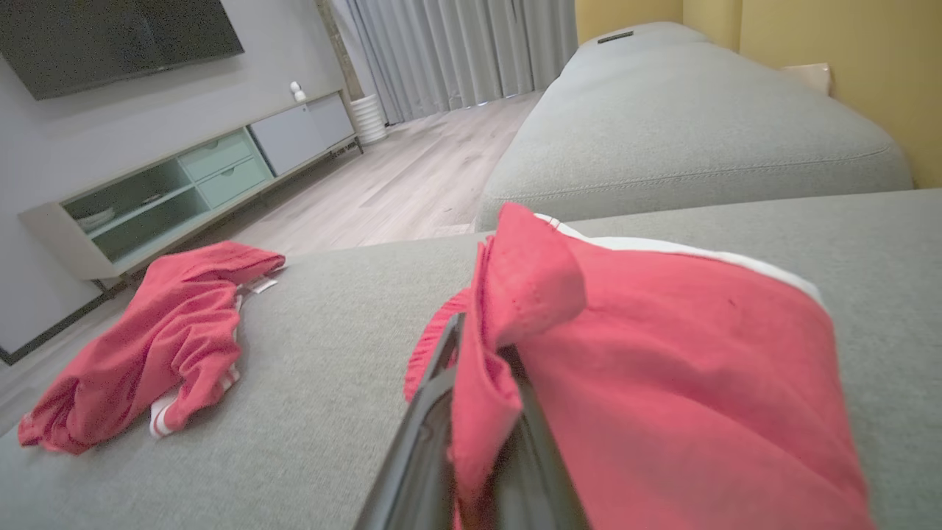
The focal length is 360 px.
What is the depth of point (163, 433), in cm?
24.0
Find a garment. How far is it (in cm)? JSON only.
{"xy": [168, 344], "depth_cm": 25.6}
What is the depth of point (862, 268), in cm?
19.8
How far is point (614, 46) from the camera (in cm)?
143.2
